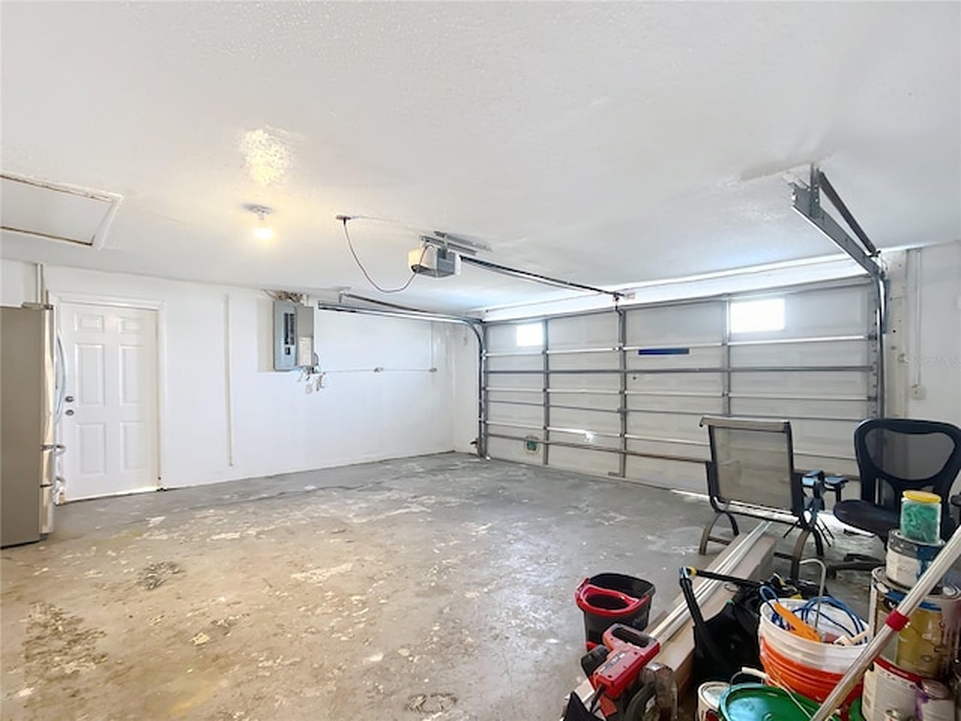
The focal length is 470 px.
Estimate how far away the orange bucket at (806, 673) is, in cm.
144.8
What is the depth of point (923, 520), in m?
1.245
